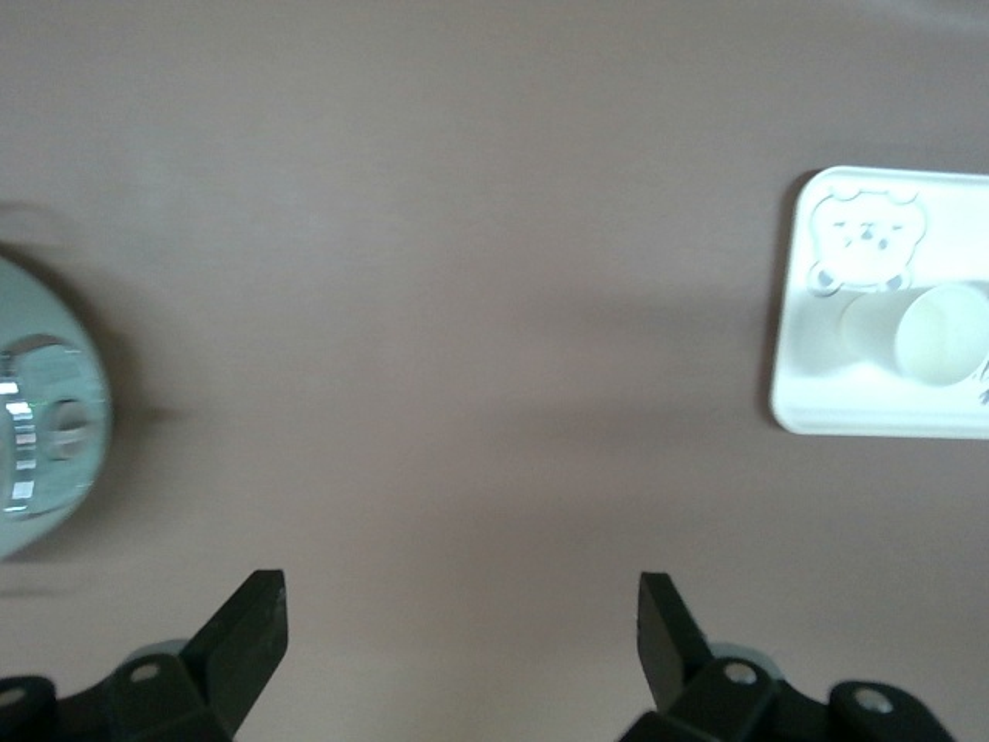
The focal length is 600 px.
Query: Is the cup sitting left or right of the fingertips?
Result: Right
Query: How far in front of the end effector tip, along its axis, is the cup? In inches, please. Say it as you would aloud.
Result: Eleven inches
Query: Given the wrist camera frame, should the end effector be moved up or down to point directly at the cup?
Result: Up
